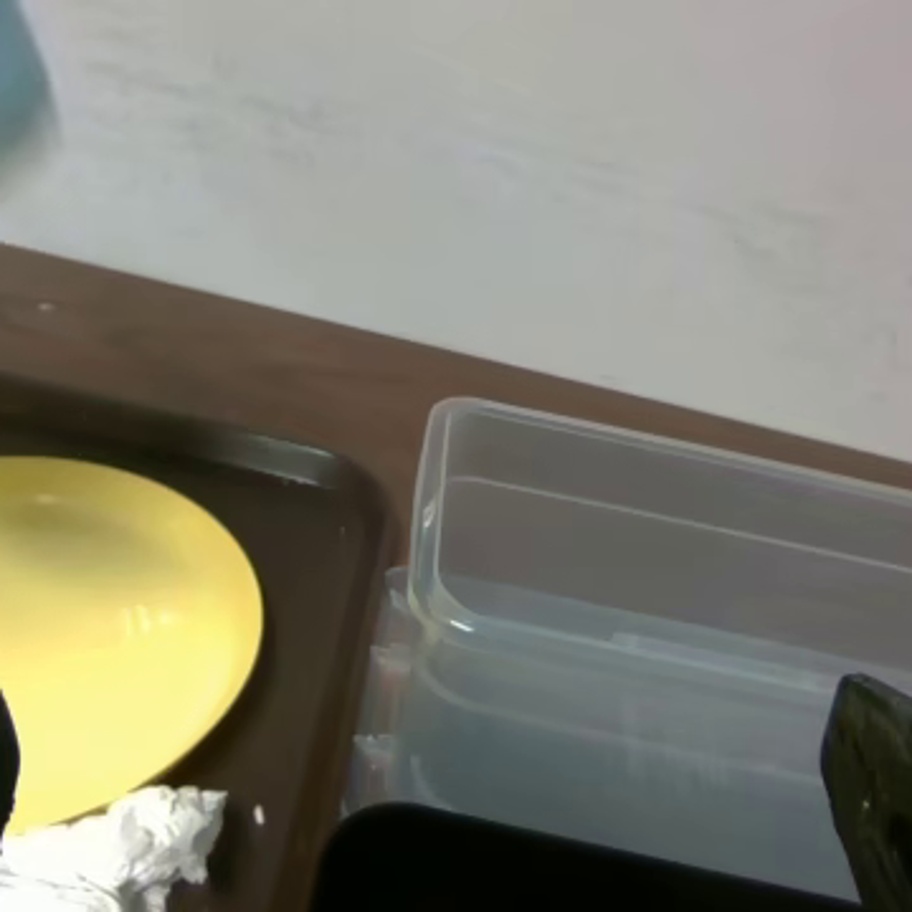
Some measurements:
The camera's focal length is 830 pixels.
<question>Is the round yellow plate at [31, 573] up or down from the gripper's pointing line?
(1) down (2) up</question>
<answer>1</answer>
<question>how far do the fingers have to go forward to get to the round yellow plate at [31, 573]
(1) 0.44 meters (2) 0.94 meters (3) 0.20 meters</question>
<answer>3</answer>
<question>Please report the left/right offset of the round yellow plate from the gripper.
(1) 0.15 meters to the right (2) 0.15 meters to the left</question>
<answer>2</answer>
